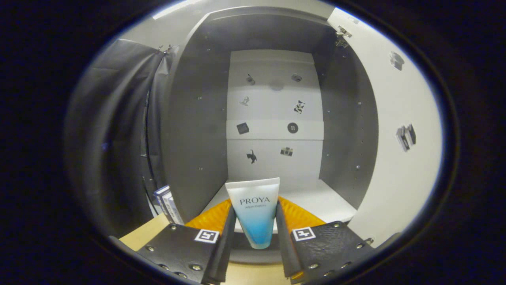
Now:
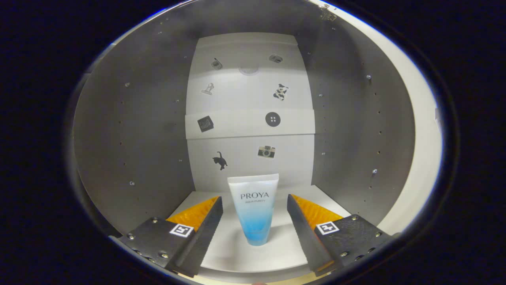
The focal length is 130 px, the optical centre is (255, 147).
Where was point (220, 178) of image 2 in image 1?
[250, 170]
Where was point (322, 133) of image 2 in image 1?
[328, 140]
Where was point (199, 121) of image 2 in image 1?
[238, 126]
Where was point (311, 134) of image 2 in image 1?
[320, 140]
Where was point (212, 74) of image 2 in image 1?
[247, 88]
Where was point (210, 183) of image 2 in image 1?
[242, 174]
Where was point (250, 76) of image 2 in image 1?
[276, 93]
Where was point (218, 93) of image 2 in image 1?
[252, 105]
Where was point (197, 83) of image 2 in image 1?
[235, 95]
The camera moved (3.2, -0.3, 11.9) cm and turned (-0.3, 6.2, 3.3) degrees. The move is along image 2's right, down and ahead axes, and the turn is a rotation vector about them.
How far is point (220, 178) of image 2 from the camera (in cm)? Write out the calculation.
Match in image 1: (250, 170)
Lens distortion: too large to triangulate
Depth by eye ≈ 32.9 cm
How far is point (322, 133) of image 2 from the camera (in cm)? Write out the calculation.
Match in image 1: (328, 140)
Lens distortion: too large to triangulate
Depth by eye ≈ 29.5 cm
